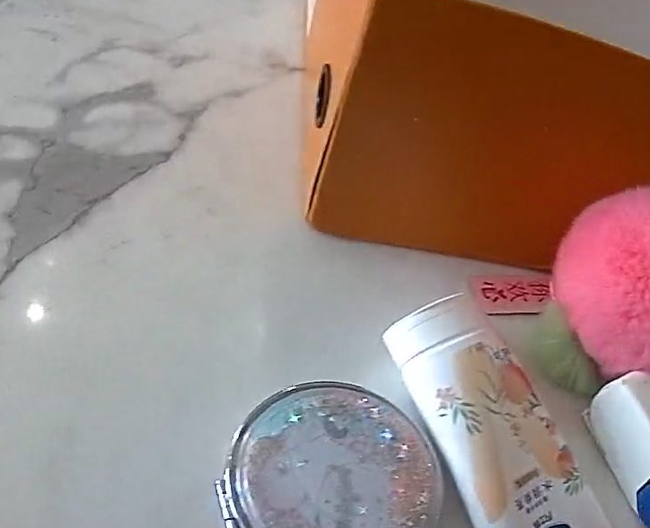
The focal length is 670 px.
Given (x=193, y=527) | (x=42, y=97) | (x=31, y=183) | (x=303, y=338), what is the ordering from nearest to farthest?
(x=193, y=527) < (x=303, y=338) < (x=31, y=183) < (x=42, y=97)

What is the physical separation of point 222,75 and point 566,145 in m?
0.19

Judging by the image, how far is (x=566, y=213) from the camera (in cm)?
26.9

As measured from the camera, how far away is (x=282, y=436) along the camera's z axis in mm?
207

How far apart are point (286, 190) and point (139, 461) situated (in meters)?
0.14

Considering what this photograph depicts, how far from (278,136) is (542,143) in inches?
5.16

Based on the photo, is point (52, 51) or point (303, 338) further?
point (52, 51)

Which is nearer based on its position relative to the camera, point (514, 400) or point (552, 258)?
point (514, 400)

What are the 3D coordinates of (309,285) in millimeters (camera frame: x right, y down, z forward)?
(-6, 8, 266)

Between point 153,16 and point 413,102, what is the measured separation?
0.709 feet

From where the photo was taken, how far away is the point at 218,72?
34.8 cm

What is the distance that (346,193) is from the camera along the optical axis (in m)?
0.27

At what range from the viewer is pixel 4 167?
276 mm

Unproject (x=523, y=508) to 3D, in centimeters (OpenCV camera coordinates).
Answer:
(6.9, 8.1, 21.0)

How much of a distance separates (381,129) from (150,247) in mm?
101

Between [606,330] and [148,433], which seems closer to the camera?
[148,433]

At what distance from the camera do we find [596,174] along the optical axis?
252 mm

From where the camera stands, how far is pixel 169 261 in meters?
0.26

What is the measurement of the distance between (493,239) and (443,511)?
0.397ft

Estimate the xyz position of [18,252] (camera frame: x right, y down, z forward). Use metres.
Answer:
(-0.121, -0.008, 0.248)

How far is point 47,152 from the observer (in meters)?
0.29

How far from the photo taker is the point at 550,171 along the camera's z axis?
0.830 feet

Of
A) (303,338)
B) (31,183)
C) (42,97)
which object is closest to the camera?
(303,338)
